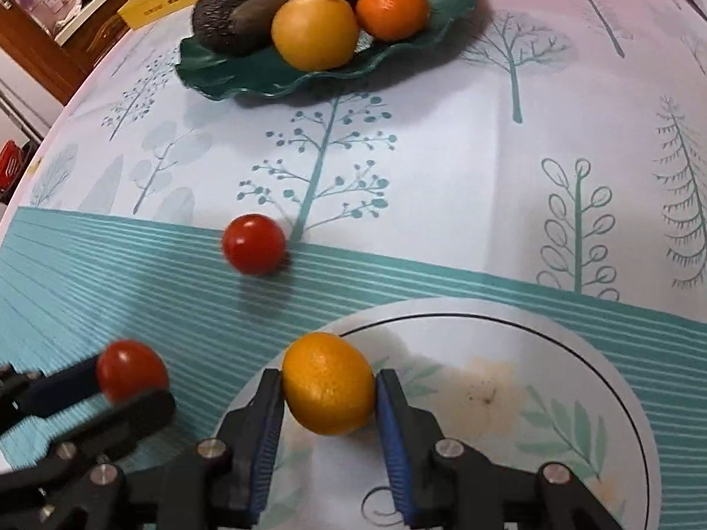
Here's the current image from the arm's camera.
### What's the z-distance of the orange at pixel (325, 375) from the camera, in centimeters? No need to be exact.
Roughly 11 cm.

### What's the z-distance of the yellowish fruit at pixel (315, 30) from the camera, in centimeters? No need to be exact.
Roughly 16 cm.

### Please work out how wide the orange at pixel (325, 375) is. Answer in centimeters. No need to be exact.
3 cm wide.

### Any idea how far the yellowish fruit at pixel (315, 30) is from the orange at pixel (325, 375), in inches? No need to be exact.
The distance is about 7 in.

